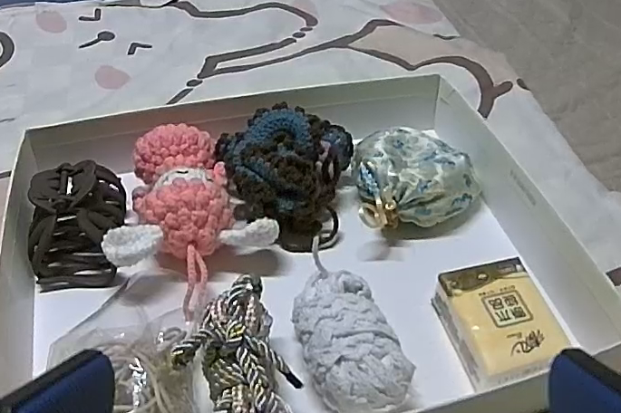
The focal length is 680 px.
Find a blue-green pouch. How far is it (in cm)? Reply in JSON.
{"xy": [419, 177], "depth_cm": 42.6}
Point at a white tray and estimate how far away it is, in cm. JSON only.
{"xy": [541, 213], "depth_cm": 40.4}
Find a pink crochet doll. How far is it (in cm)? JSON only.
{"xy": [188, 208], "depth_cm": 38.5}
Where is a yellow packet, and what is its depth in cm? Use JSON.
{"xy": [500, 321], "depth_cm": 35.0}
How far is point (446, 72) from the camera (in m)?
0.572
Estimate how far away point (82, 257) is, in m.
0.389
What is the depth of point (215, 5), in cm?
68.3
